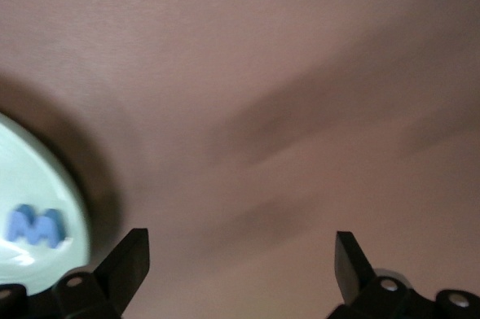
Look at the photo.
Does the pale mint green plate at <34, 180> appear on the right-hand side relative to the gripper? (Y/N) N
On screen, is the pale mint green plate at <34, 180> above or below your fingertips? above
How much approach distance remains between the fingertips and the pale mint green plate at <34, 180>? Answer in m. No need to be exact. 0.06
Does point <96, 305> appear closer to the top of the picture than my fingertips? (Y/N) N
